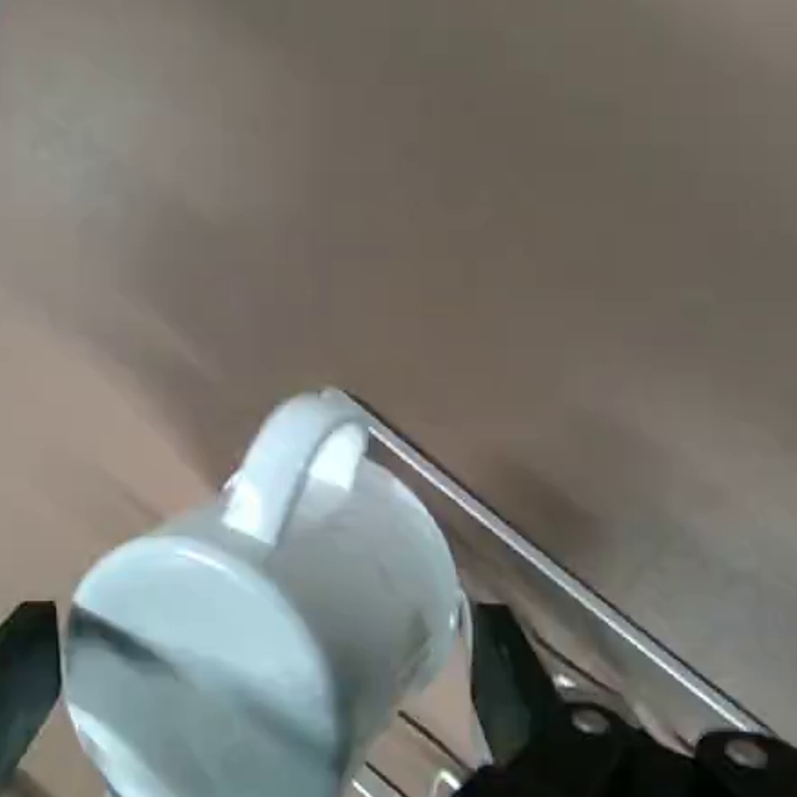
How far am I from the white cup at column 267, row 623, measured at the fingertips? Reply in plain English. The straight-line distance between the gripper tips and the white cup at column 267, row 623 is 1.9 centimetres.
